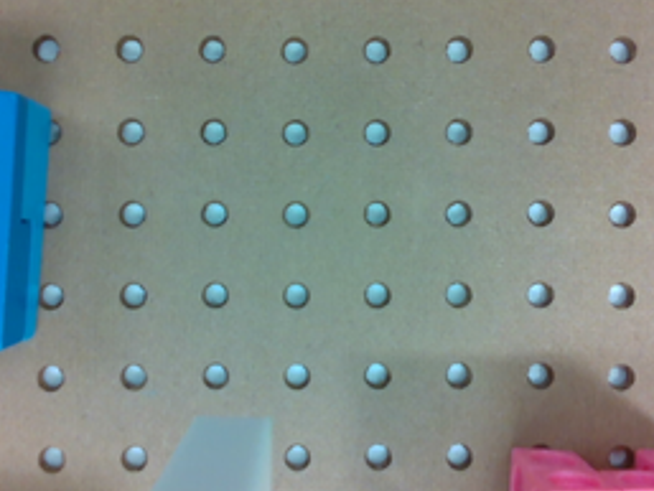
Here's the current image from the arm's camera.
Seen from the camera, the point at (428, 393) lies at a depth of 25 cm.
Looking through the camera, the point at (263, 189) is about 24 cm away.
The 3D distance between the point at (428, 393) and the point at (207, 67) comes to 12 cm.
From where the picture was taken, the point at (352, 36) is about 24 cm away.
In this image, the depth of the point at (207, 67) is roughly 24 cm.
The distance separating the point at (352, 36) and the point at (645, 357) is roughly 14 cm.
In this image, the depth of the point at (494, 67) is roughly 24 cm.
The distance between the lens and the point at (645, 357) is 25 cm.
